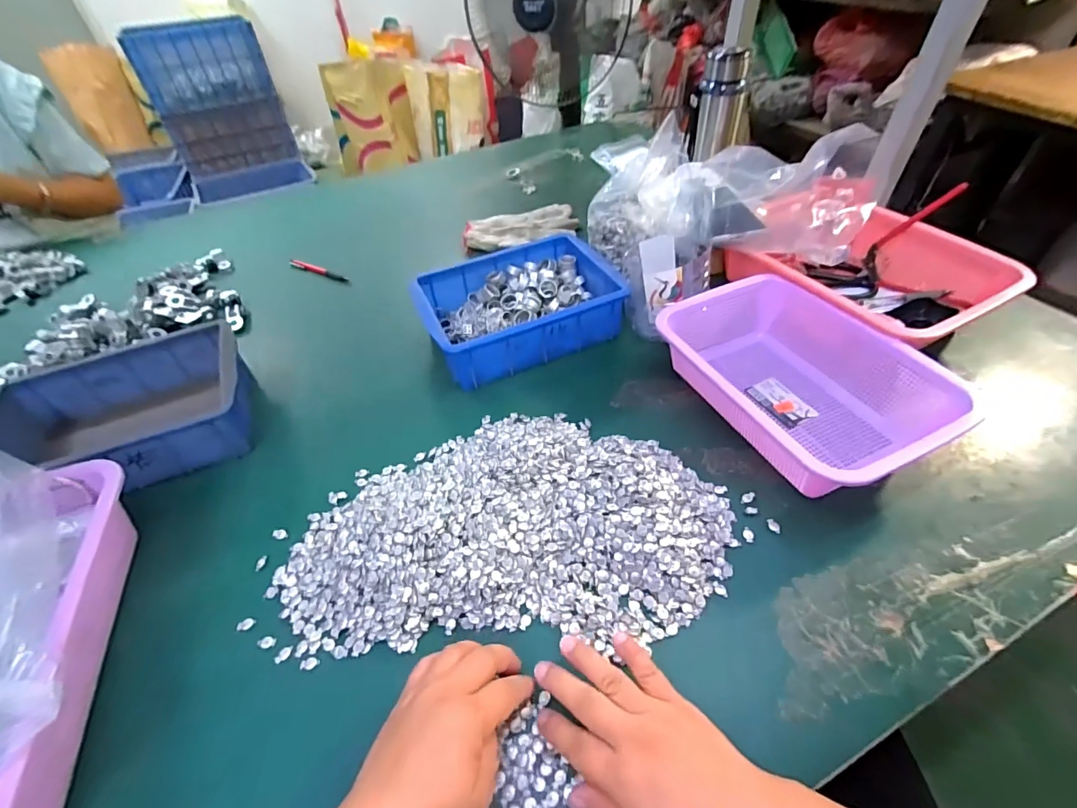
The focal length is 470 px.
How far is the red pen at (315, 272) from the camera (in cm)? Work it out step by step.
Opposite edges: (289, 262), (348, 280)
Real span parallel to the image plane ~ 10.2 cm
Apparent span = sqrt((348 - 289)**2 + (280 - 262)**2) = 62 px
Depth = focal length * real span / apparent span = 470 * 10.2 / 62 = 77.3 cm
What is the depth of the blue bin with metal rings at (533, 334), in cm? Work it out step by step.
Opposite edges: (433, 341), (619, 274)
Real span parallel to the image plane ~ 26.0 cm
Apparent span = sqrt((619 - 433)**2 + (341 - 274)**2) = 198 px
Depth = focal length * real span / apparent span = 470 * 26.0 / 198 = 61.7 cm
